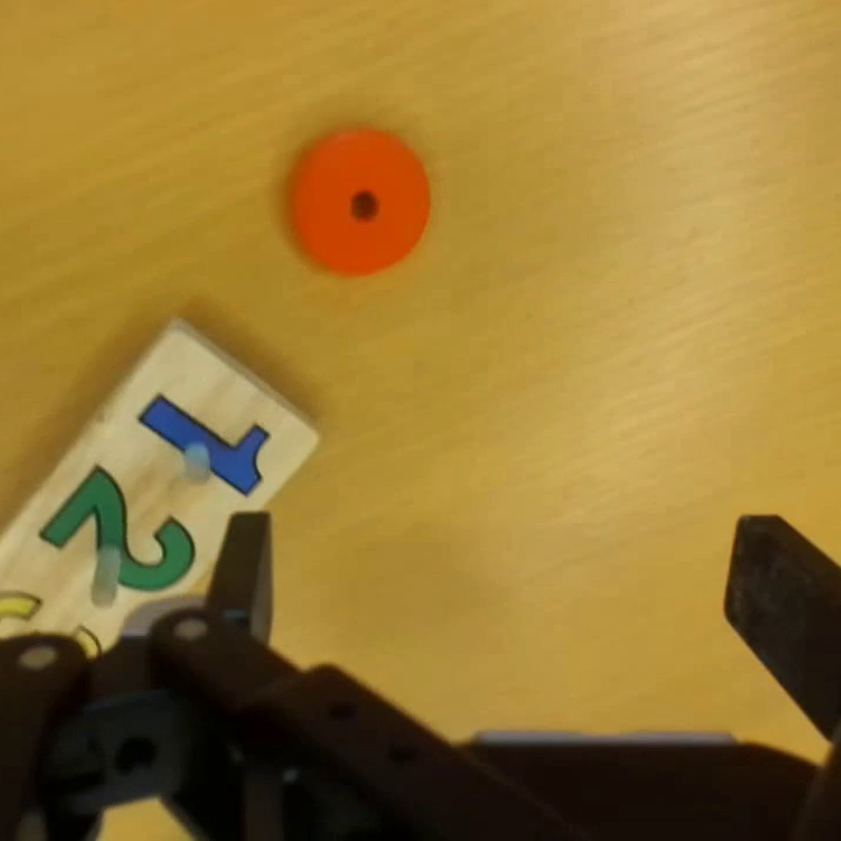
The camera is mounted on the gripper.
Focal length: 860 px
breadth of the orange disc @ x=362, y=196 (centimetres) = 4
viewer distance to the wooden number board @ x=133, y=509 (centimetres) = 25
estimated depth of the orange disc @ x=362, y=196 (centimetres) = 23
